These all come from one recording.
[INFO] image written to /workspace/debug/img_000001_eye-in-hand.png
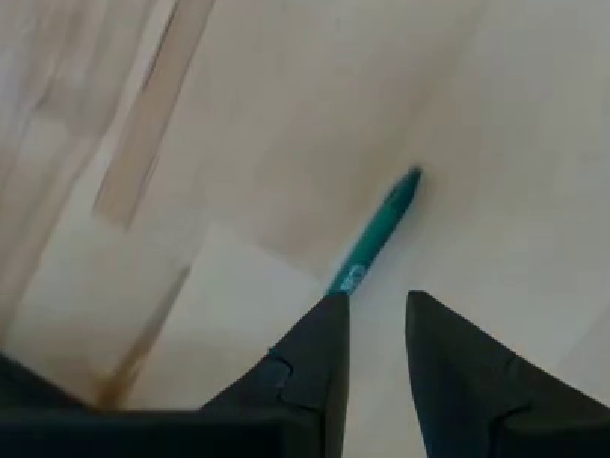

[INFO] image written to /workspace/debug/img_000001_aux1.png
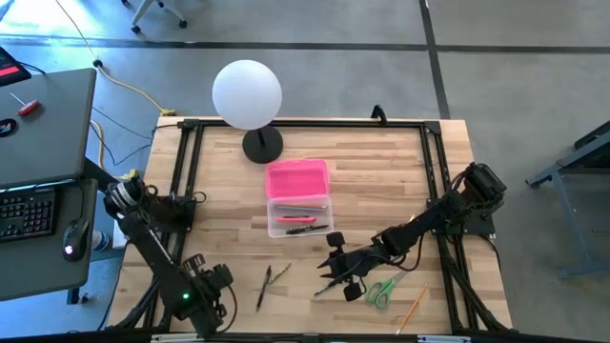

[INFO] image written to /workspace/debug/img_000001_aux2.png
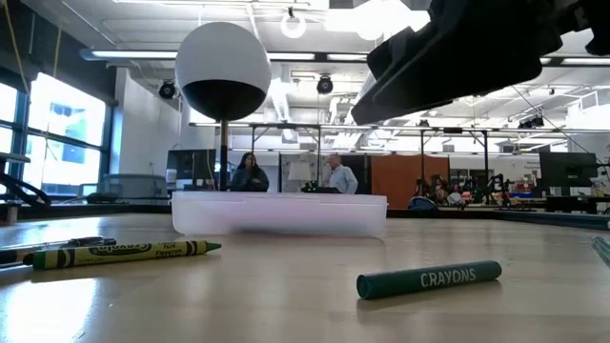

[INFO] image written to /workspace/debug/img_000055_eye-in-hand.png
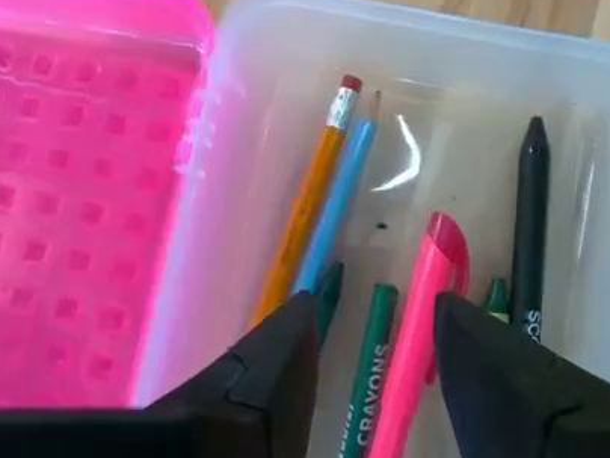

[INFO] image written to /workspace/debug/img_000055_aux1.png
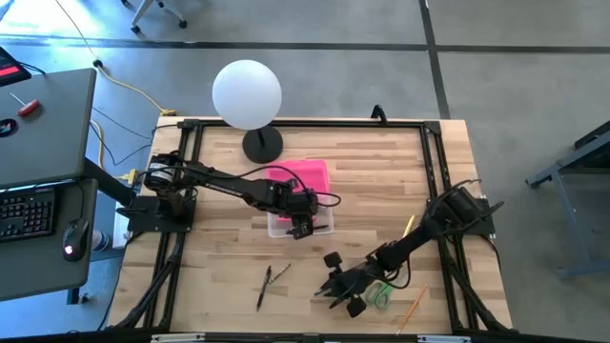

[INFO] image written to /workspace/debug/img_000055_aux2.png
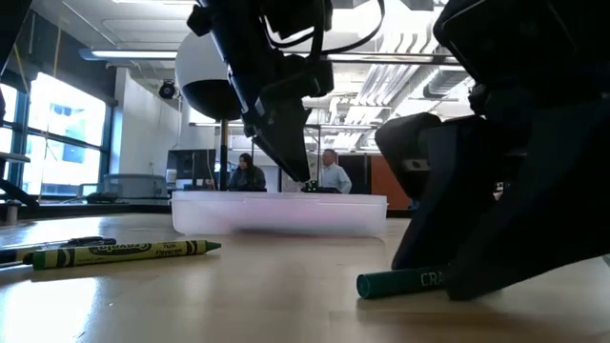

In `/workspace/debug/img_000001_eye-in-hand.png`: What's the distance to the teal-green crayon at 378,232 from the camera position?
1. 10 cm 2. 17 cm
2
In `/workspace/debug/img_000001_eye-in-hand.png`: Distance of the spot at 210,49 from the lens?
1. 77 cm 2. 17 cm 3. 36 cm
2
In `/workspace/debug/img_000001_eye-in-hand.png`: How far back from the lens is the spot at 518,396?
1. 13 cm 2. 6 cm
2
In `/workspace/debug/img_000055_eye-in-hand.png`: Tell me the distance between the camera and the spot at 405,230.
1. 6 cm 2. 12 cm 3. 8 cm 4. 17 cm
4
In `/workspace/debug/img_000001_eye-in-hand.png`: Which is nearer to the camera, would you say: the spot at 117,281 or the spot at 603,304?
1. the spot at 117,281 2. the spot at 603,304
2
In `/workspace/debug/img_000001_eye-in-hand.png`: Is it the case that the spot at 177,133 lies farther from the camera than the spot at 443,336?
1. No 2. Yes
2
